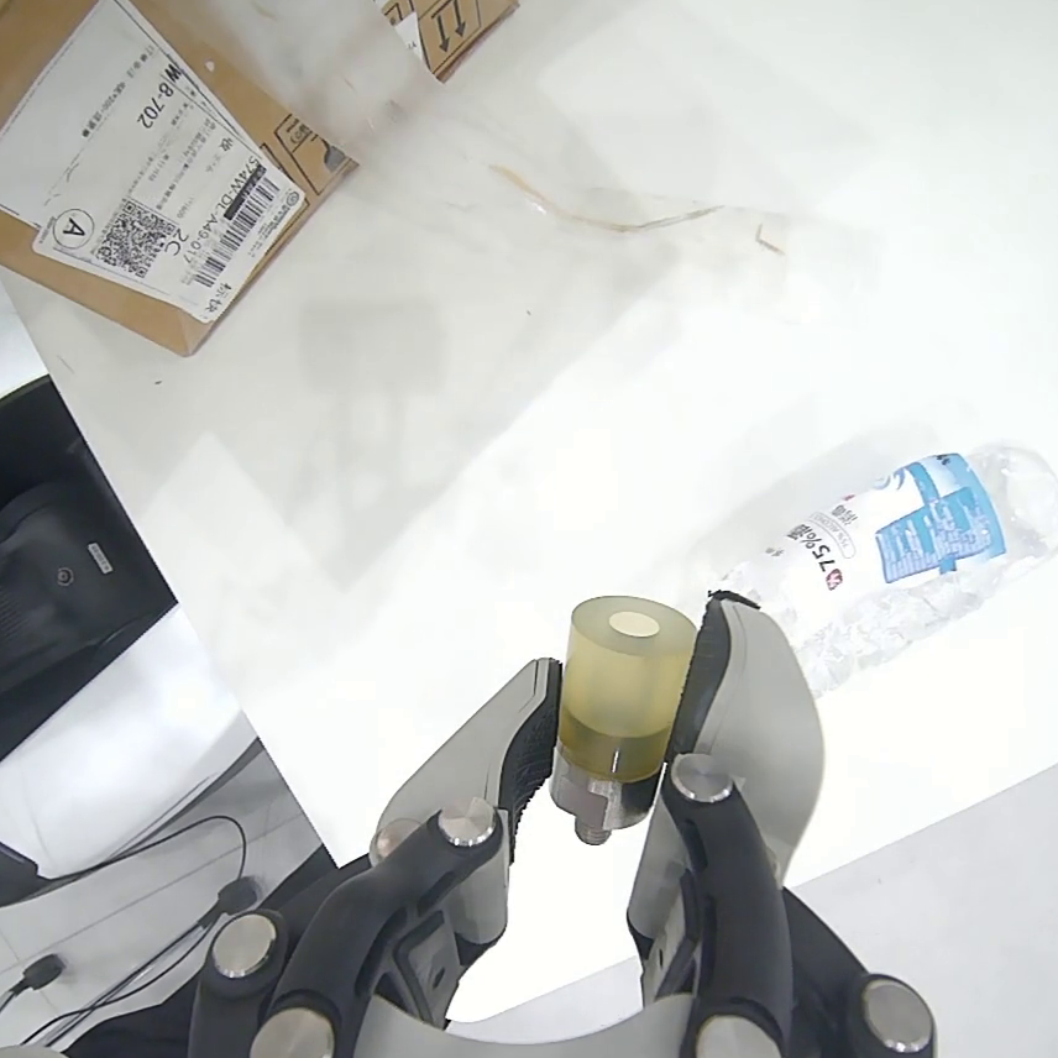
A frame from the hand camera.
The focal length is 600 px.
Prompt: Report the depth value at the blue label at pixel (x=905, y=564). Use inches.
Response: 9.7in

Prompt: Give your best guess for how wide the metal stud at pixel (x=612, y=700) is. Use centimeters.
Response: 2.1cm

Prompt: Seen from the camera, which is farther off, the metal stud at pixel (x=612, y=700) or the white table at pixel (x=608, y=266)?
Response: The white table

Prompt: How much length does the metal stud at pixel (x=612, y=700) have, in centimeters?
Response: 4.8cm

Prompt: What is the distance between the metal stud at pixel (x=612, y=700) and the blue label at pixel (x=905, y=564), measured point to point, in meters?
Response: 0.205m

